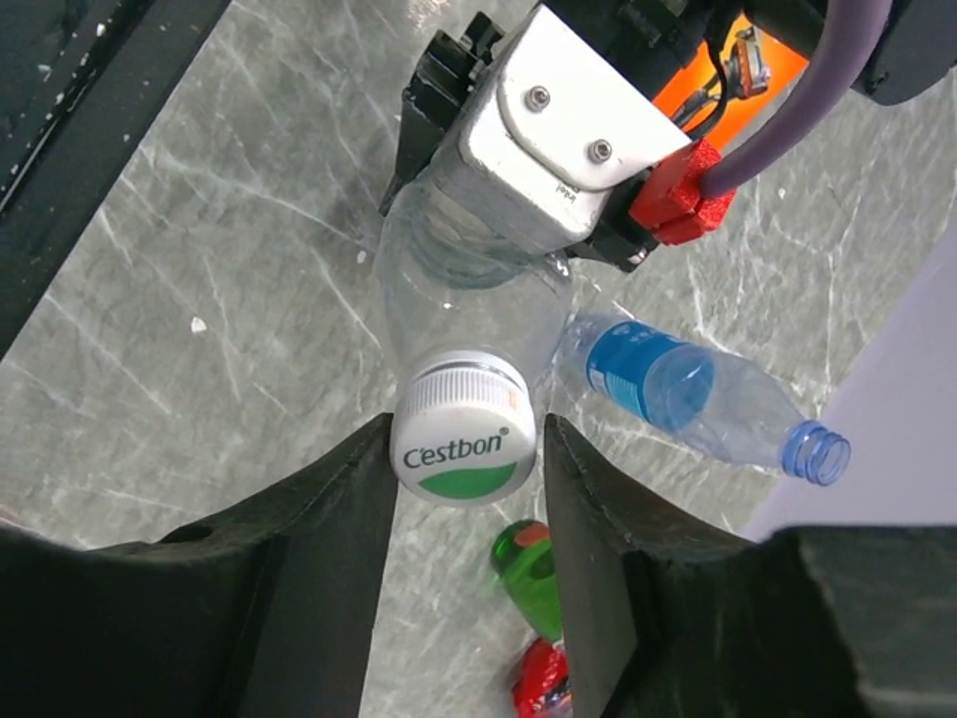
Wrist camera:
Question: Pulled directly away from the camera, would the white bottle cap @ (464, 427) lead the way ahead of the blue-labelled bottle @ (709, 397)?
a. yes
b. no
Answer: b

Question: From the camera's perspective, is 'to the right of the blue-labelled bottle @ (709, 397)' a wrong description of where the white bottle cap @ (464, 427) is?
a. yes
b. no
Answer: a

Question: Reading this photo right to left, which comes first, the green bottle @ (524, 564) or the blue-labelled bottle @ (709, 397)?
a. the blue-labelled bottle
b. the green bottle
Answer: a

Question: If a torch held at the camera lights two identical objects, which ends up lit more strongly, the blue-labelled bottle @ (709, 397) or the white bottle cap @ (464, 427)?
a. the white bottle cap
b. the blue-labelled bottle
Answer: a

